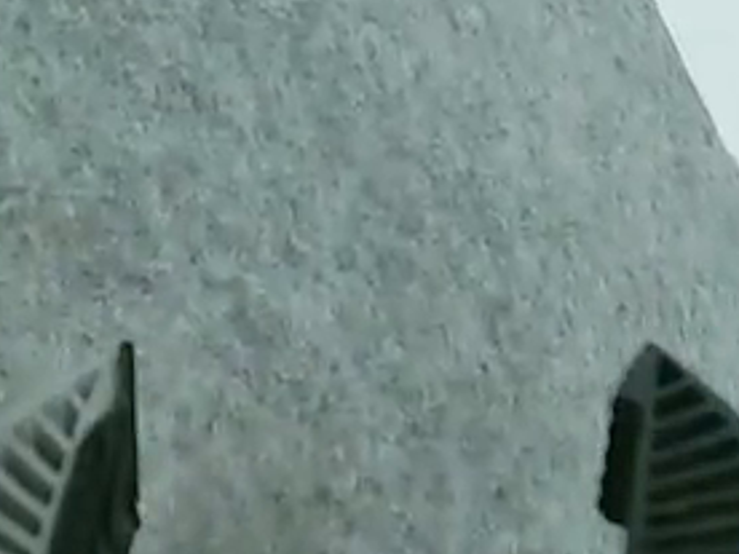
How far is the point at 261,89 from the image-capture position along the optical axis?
10.40 inches

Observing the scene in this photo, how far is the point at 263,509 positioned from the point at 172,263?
5.0 cm

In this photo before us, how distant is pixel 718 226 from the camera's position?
43.5 centimetres

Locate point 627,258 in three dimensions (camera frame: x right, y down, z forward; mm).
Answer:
(78, -6, 375)

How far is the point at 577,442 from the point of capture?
325 millimetres

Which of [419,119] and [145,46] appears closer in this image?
[145,46]

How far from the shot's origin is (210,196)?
0.244m

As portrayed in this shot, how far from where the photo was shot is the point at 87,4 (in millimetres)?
232

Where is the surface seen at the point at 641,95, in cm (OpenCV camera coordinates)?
(9.1, -6.2, 41.4)

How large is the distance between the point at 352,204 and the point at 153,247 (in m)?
0.063

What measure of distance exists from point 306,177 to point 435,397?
0.196 feet

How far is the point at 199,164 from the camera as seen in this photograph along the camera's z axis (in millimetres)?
244

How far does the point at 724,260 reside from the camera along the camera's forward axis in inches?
16.88

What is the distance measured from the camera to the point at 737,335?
421 mm

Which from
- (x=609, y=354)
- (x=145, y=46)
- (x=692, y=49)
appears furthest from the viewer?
(x=692, y=49)

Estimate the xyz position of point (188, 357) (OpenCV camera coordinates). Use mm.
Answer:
(-34, 15, 229)

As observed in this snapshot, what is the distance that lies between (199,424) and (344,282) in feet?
0.186

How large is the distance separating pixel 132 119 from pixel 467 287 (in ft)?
0.349

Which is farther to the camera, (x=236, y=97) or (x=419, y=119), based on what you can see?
(x=419, y=119)

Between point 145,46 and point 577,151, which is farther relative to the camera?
point 577,151

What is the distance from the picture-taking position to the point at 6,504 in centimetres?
10.0

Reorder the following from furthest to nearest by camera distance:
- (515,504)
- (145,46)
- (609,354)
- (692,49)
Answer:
(692,49) > (609,354) > (515,504) > (145,46)

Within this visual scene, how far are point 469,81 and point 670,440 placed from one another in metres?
0.229
